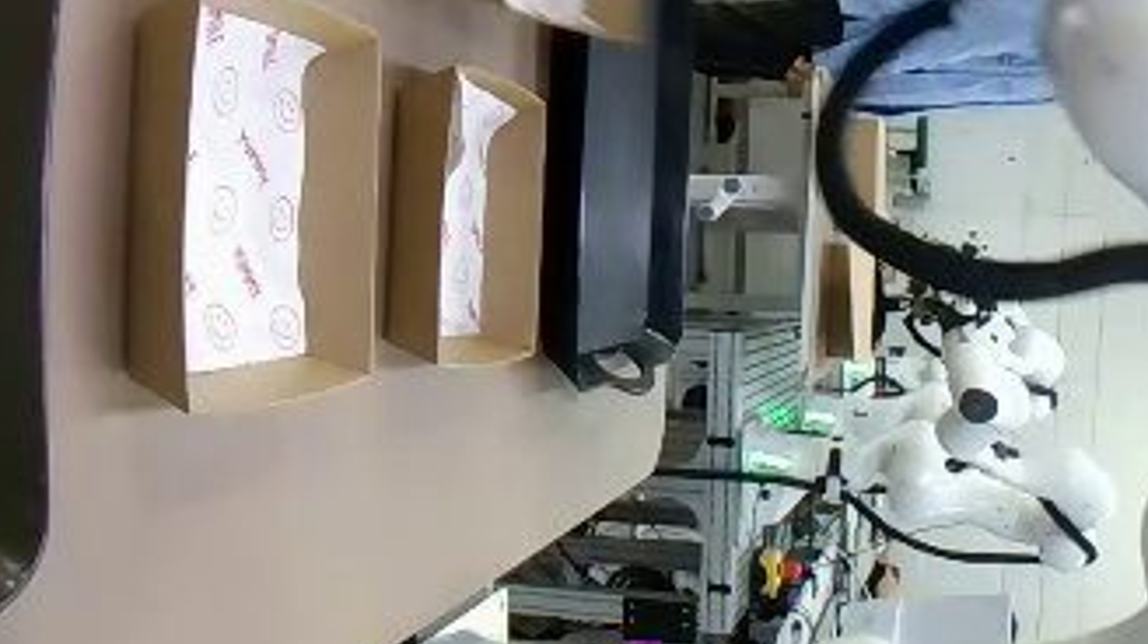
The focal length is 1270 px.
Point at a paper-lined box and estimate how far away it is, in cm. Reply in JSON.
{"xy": [253, 257], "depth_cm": 46.6}
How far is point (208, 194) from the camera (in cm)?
43.3
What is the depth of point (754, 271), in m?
2.95
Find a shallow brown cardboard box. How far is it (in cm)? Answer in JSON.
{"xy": [432, 99], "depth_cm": 57.4}
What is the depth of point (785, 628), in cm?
287.7
